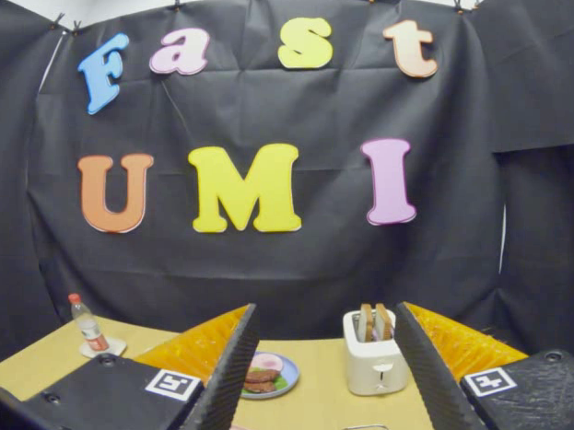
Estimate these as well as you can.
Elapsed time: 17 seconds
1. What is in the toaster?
Slices of bread
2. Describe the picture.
A gripper faces a table with a bottle, a plate of food and a white toaster, in front of a black curtain with colorful letters on it.
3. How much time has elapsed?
17 seconds have elapsed.
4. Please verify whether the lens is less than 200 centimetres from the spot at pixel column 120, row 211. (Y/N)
Y
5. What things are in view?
Bottle, plate of food, toaster with bread, table, colorful letters, black curtain, gripper
